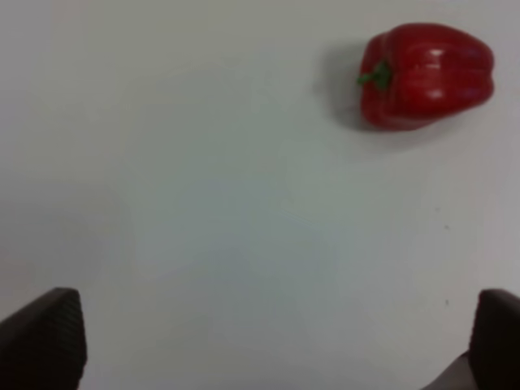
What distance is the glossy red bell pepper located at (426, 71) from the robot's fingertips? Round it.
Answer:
25 cm.
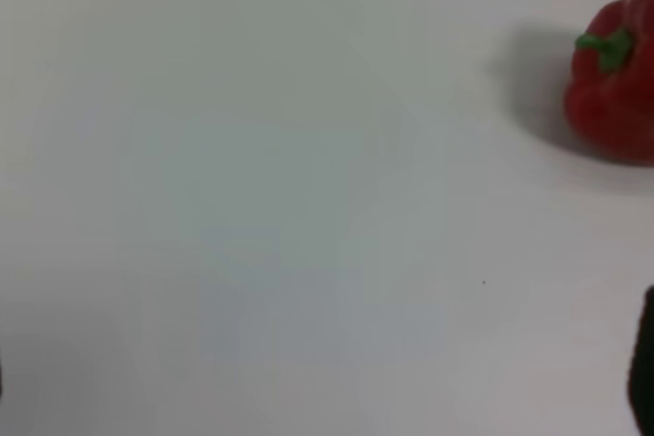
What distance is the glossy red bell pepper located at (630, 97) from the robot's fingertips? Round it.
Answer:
23 cm.
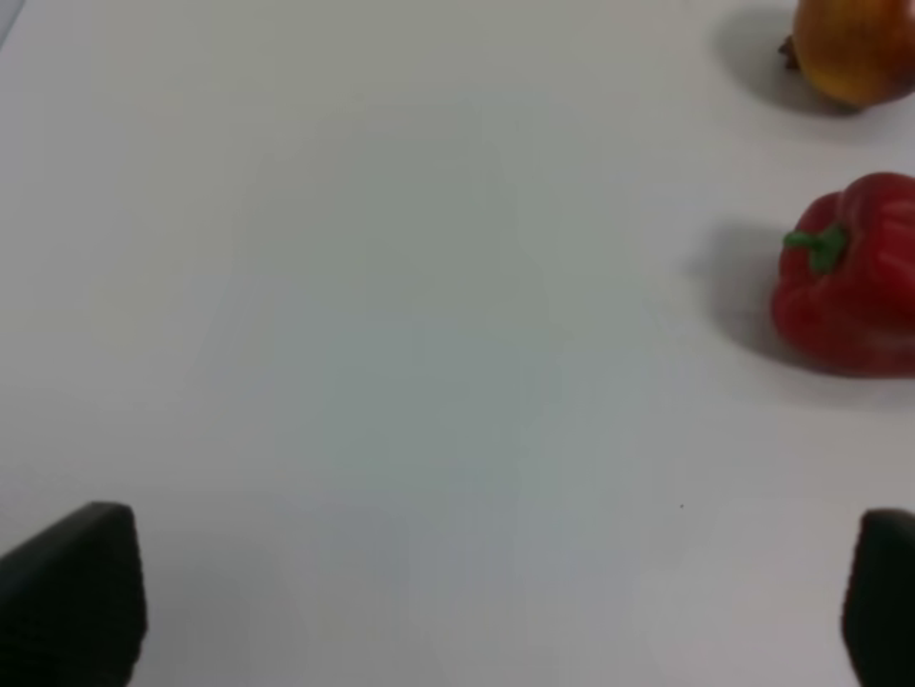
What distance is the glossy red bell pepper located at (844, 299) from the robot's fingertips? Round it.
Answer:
23 cm.
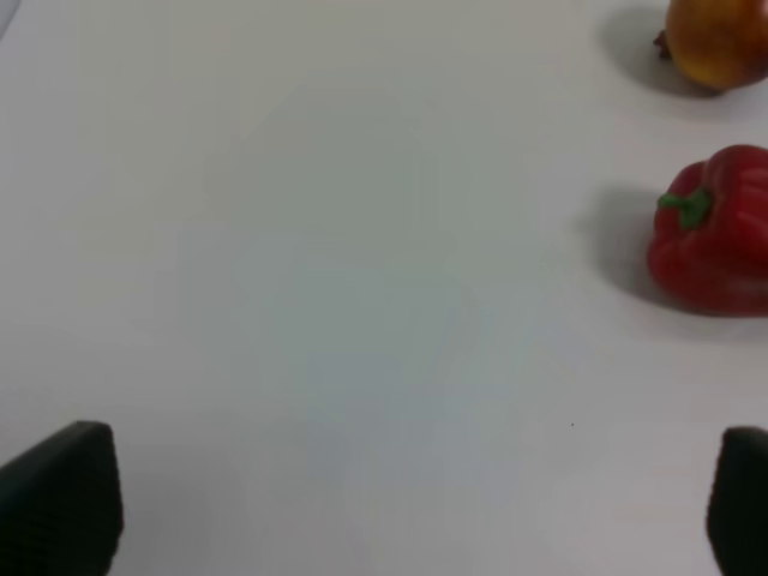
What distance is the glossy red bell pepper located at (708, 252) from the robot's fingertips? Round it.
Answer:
23 cm.
